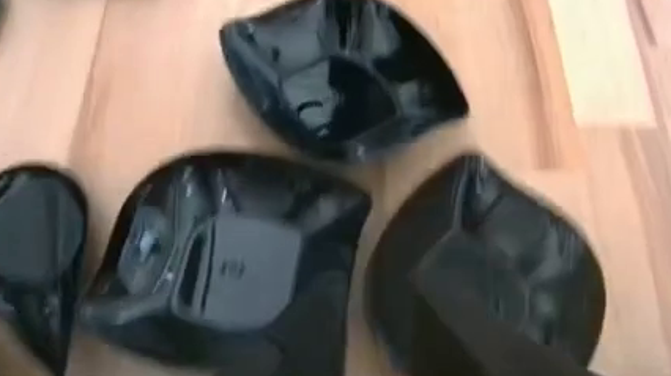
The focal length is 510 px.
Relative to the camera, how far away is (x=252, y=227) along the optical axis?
0.618ft

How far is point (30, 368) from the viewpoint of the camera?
0.181 metres

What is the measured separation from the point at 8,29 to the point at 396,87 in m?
0.189

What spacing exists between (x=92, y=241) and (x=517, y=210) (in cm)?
16.6

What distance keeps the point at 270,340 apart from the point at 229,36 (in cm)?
18.0

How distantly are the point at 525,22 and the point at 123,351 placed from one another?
0.800 ft

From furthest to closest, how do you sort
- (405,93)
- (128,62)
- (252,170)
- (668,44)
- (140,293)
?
(668,44) > (128,62) > (405,93) > (252,170) > (140,293)

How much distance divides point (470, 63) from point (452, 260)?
11.9 cm

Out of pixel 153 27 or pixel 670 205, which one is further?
pixel 153 27

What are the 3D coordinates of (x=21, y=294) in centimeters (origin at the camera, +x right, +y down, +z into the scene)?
(-11.2, 3.8, 18.0)

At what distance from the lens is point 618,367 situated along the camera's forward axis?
0.645 ft

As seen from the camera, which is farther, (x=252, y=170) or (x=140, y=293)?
(x=252, y=170)

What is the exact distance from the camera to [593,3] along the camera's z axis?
0.278m

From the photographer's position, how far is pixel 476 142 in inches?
9.28

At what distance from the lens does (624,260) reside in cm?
21.6

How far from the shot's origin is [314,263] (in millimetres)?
188

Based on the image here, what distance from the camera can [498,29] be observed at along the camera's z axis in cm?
26.6

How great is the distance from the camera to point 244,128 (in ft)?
0.759

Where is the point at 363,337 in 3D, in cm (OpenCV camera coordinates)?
(1.1, 5.7, 19.5)

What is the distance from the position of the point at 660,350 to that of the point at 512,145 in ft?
0.337

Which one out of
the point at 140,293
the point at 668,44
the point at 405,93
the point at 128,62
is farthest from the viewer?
the point at 668,44

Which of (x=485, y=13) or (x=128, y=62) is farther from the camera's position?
(x=485, y=13)

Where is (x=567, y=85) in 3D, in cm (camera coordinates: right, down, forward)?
(11.4, -5.0, 25.3)
